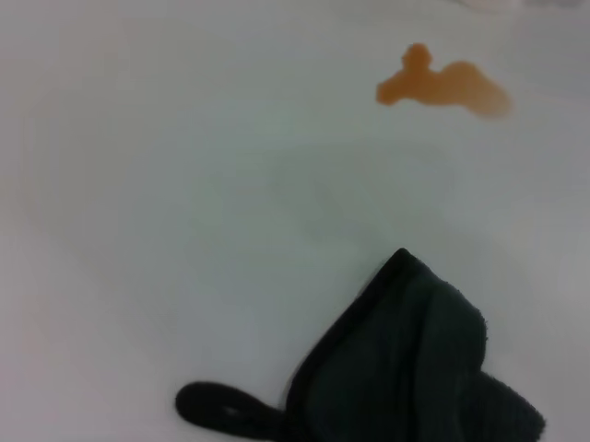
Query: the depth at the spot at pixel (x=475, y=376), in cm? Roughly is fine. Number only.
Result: 25
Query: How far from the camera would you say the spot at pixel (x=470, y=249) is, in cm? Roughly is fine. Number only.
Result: 30
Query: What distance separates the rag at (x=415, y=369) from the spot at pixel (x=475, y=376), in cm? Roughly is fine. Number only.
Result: 3
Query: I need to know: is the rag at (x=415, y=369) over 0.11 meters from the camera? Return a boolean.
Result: true
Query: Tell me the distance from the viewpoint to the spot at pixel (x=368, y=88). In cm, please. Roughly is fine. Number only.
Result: 35
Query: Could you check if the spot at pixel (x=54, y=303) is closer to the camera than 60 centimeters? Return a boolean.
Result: true
